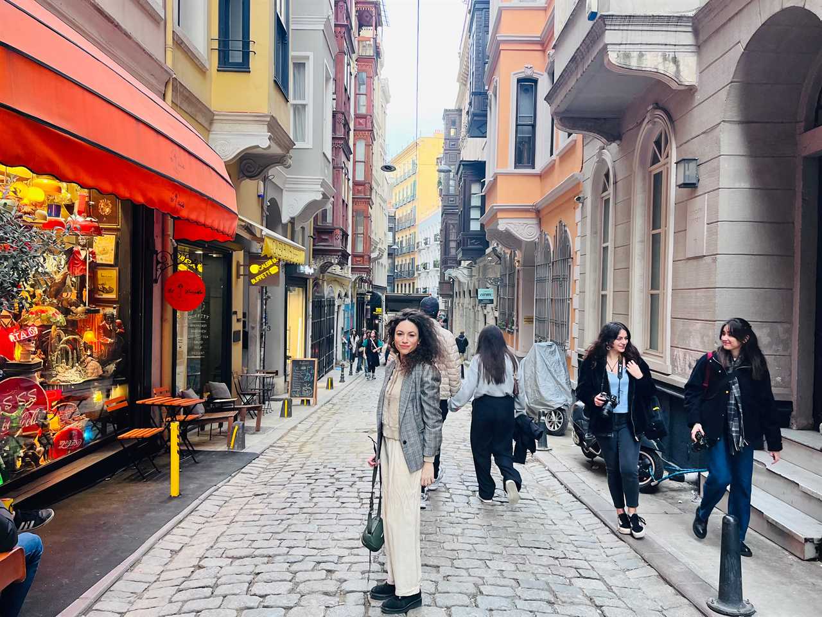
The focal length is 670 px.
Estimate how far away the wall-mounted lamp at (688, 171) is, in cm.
747.7
